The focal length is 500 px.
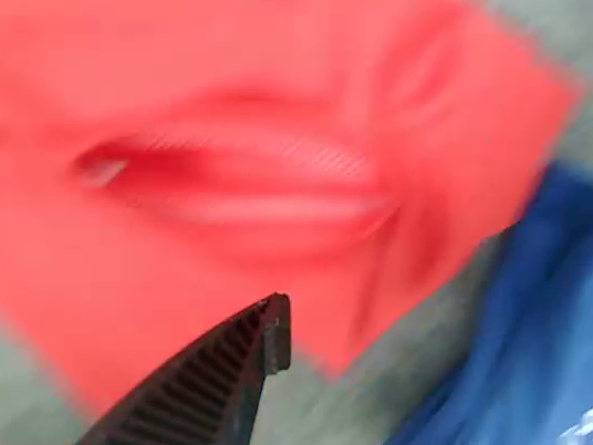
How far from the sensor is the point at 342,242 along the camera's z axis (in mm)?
188

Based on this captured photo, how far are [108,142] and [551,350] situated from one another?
165mm

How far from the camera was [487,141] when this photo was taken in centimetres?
17.8

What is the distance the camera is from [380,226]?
18.7cm

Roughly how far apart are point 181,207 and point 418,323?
105 mm

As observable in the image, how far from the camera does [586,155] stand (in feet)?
0.597

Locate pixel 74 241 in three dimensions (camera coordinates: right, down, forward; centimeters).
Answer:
(-7.9, 0.7, 18.3)

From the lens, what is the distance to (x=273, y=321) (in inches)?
4.72

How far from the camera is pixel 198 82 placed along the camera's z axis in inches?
6.56

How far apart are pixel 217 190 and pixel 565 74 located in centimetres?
13.0

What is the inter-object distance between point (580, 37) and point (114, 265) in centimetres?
18.4

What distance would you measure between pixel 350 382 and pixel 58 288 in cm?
12.0

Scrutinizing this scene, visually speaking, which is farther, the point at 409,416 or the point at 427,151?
the point at 409,416

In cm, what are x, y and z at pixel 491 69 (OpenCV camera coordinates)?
(6.8, -5.3, 17.1)

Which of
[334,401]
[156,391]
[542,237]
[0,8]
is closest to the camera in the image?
[156,391]

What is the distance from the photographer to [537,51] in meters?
0.170

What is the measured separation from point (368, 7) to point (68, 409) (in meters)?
0.191

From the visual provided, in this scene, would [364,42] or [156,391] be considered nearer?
[156,391]

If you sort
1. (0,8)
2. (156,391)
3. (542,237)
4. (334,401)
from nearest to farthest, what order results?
(156,391), (0,8), (542,237), (334,401)

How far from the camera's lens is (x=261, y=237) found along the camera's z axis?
0.610 ft

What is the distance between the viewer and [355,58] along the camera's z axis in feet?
0.548

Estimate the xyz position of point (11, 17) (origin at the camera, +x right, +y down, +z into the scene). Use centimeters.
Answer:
(-8.6, -6.2, 15.7)

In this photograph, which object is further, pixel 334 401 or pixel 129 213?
pixel 334 401
